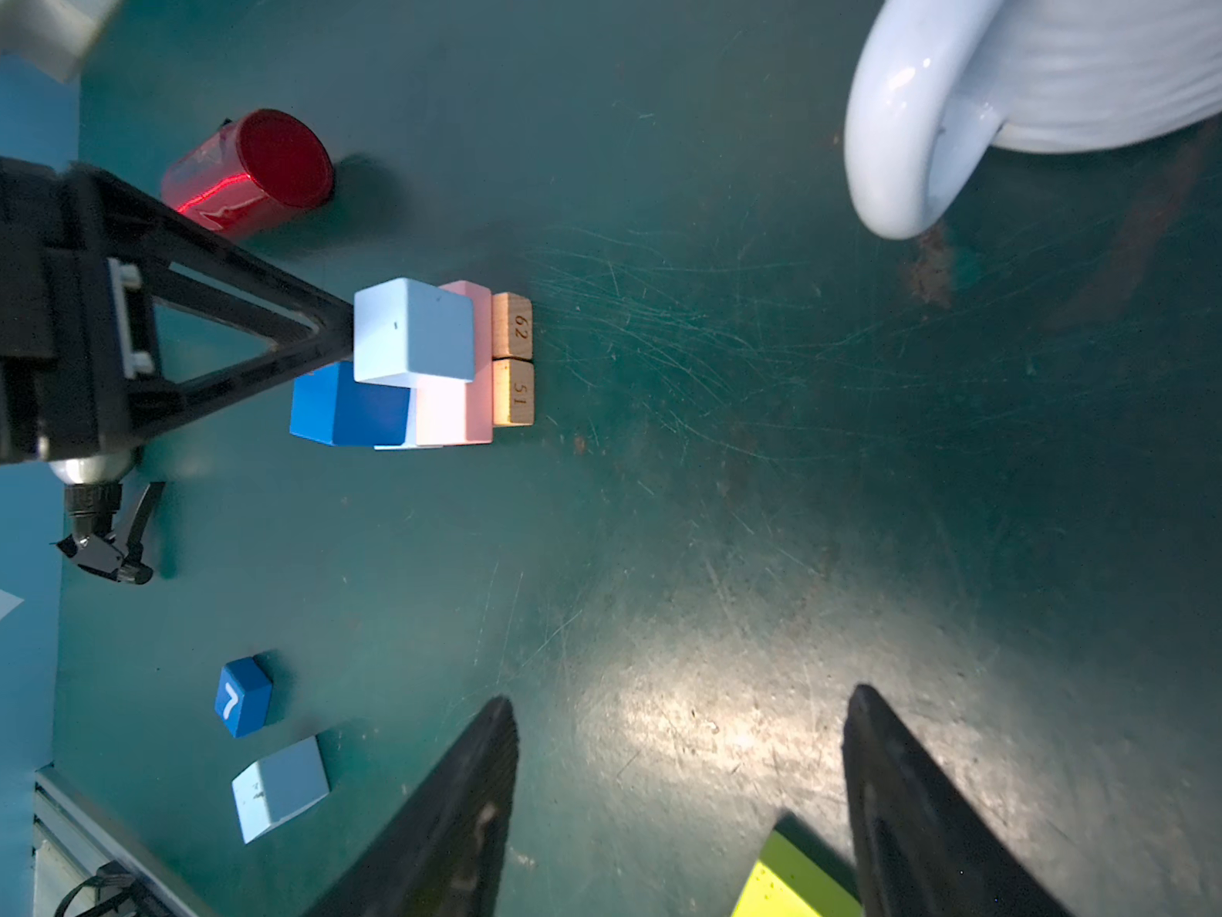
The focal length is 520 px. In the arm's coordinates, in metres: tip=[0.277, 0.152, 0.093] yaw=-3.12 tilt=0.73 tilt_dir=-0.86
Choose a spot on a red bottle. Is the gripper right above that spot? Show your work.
Red bottle: pixel (249, 171)
Spot straight below the gripper: (787, 612)
Error right in the image ≈ -0.264 m
Error up in the image ≈ 0.185 m
Image right, in the arm's axes = (cos(yaw), sin(yaw)) = (cos(-3.12), sin(-3.12)) = (-1.000, -0.022)
Image up, in the arm's axes = (-sin(yaw), cos(yaw)) = (0.022, -1.000)
Move = error right * image right + error up * image up = -0.264 * (-1.000, -0.022) + 0.185 * (0.022, -1.000) = (0.268, -0.179) m
Goal = tip + move = (0.277, 0.152) + (0.268, -0.179) = (0.545, -0.027) m
Distance to move = sqrt(0.268^2 + (-0.179)^2) = 0.322 m
Lined up (within 0.02 m)? 0.322 >= 0.02, so no
